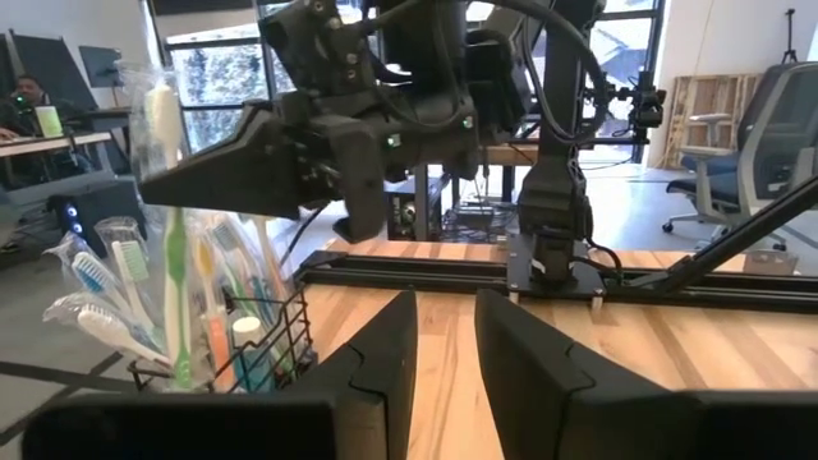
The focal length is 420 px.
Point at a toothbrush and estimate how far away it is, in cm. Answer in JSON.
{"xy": [100, 281], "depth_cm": 27.9}
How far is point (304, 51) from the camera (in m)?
0.219
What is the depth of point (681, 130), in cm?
376.5
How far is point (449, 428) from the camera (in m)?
0.362
